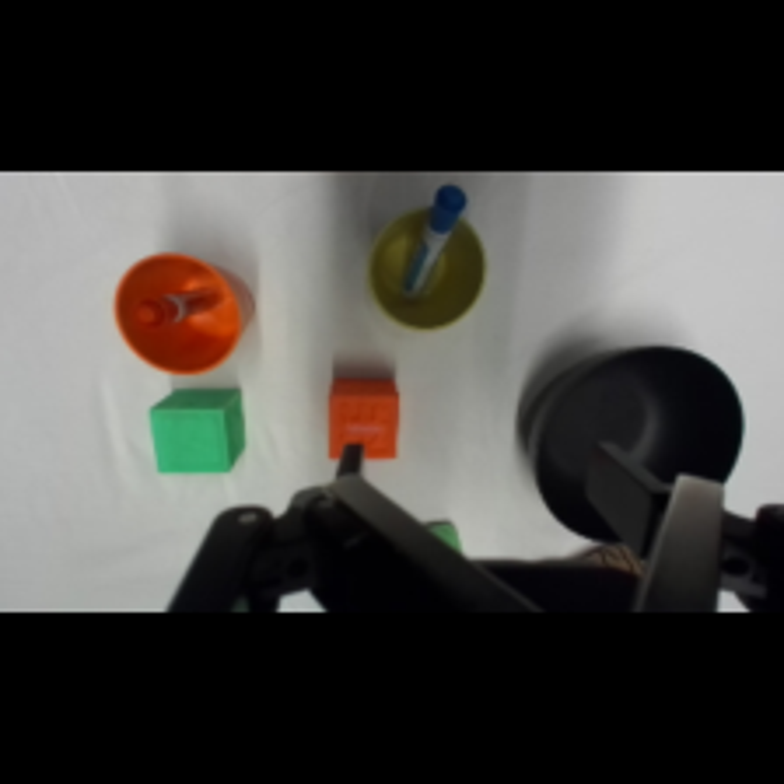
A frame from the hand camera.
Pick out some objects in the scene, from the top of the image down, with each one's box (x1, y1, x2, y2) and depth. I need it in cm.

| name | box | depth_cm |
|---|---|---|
| blue marker | [402, 186, 469, 298] | 22.2 |
| yellow cup | [368, 210, 486, 332] | 32.1 |
| orange cup | [116, 252, 256, 374] | 25.7 |
| black bowl | [525, 346, 746, 542] | 39.5 |
| orange block | [329, 382, 399, 458] | 33.2 |
| green block | [150, 388, 245, 472] | 32.6 |

